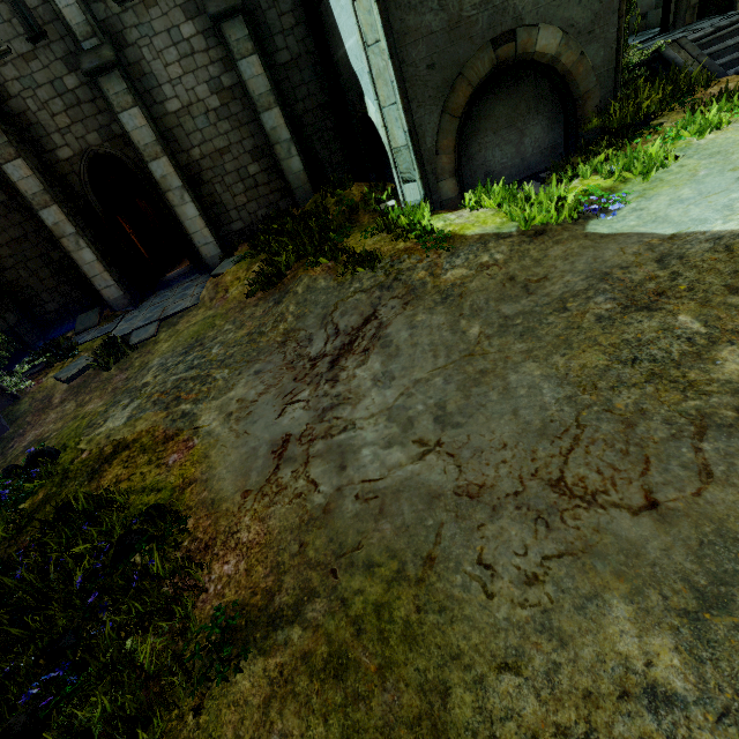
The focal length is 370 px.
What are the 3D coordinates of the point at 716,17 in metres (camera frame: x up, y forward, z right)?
(8.62, 9.06, 8.51)

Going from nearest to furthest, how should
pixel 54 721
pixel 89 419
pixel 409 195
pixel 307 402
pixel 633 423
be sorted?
pixel 54 721, pixel 633 423, pixel 307 402, pixel 89 419, pixel 409 195

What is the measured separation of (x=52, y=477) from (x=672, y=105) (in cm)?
1305

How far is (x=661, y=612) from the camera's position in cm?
219

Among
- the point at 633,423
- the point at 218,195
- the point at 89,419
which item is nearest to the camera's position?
the point at 633,423

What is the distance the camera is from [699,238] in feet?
14.5

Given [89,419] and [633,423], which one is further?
[89,419]

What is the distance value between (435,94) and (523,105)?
206 cm

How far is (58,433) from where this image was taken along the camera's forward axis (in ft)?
23.0

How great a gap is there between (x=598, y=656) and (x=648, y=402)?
6.68 ft

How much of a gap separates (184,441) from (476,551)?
4.09 meters

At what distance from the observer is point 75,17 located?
27.8 feet

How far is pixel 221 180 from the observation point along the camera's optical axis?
10.9m

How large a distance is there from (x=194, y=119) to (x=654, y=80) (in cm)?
1110

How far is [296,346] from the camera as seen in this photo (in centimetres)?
604

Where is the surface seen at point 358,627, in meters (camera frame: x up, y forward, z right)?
(-1.82, 2.61, -0.08)

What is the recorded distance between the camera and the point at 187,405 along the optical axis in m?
5.78

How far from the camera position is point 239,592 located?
3.11 metres

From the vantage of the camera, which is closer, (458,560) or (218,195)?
(458,560)

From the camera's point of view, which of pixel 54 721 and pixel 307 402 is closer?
pixel 54 721

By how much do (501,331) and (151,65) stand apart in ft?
37.2

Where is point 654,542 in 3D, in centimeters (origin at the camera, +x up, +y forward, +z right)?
(-114, 243, 187)

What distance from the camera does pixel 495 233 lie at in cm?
605
